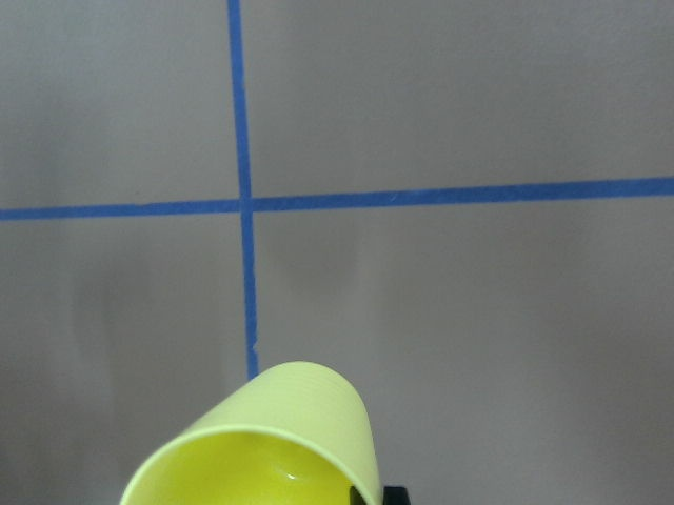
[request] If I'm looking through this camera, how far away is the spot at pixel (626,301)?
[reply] 274 mm.
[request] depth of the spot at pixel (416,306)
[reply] 316 mm.
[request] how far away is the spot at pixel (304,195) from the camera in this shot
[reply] 335 mm.
